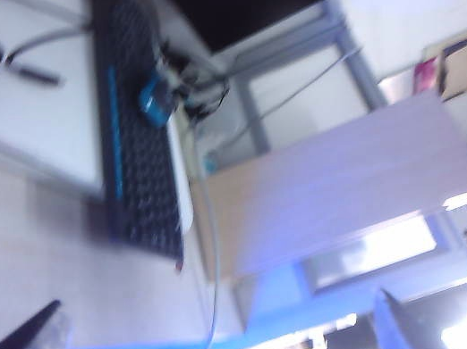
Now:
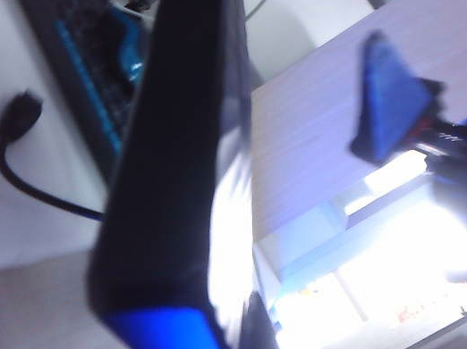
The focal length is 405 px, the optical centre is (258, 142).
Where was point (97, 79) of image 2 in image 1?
[120, 101]
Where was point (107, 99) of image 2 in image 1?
[122, 112]
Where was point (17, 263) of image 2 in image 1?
[34, 155]
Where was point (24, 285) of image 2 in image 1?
[36, 195]
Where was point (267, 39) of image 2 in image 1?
[284, 129]
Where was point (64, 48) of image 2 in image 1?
[108, 80]
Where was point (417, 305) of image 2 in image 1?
out of view
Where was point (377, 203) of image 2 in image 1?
[343, 281]
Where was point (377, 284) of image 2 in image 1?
out of view
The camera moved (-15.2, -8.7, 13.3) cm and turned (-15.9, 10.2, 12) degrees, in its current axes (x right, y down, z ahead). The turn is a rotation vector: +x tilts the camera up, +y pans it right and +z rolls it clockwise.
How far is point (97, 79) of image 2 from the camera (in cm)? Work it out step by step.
Match in image 1: (120, 101)
Lens distortion: small
Without the rotation = (120, 101) rotated by (15.9, -10.2, -12) degrees = (2, 16)
Parallax in x = 2 - 97 = -95 px
Pixels from centre = 2 - 258 = -256 px
Depth = (focal length · move right - pixels from centre · move ahead) / parallax = (405 · (-15.2) - (-256) · 13.3) / (-95) = (-6156 - (-3404.8)) / (-95) = -2751.2 / (-95) = 29.0 cm
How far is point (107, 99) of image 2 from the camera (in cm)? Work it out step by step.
Match in image 1: (122, 112)
Lens distortion: small
Without the rotation = (122, 112) rotated by (15.9, -10.2, -12) degrees = (9, 29)
Parallax in x = 9 - 107 = -98 px
Pixels from centre = 9 - 258 = -249 px
Depth = (focal length · move right - pixels from centre · move ahead) / parallax = (405 · (-15.2) - (-249) · 13.3) / (-98) = (-6156 - (-3311.7)) / (-98) = -2844.3 / (-98) = 29.0 cm
